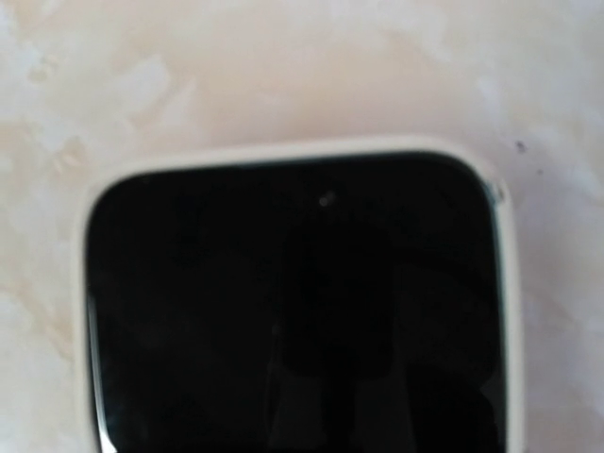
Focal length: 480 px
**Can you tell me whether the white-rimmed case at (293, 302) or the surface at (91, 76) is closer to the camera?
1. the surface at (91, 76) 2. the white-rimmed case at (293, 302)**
2. the white-rimmed case at (293, 302)

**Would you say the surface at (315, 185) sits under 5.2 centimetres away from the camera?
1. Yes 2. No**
2. No

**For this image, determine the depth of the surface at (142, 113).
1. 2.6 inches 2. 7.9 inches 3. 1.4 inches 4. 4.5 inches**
4. 4.5 inches

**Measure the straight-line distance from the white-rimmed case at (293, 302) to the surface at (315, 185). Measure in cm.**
2.0 centimetres

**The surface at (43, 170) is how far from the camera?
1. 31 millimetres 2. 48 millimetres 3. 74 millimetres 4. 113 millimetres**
4. 113 millimetres

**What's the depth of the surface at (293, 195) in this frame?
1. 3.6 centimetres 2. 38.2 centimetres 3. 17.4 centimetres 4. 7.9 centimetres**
4. 7.9 centimetres

